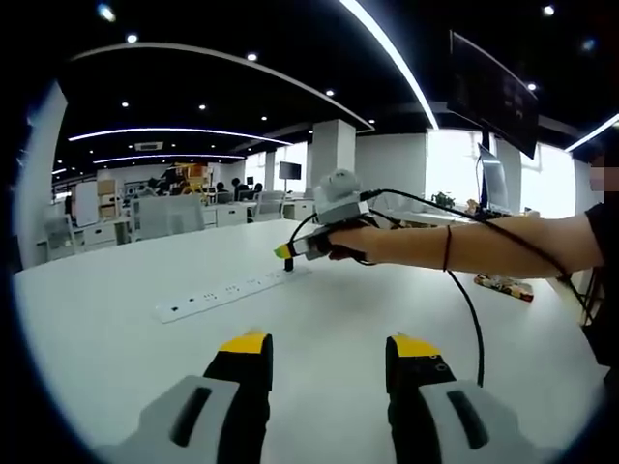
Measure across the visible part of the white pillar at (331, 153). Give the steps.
Actual span ~ 93.3 cm
Edge pixels: (311, 153), (354, 154)
Span in the image = sqrt((354 - 311)**2 + (154 - 153)**2) = 43 px
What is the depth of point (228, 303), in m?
0.262
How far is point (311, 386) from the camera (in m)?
0.141
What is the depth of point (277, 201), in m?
2.604
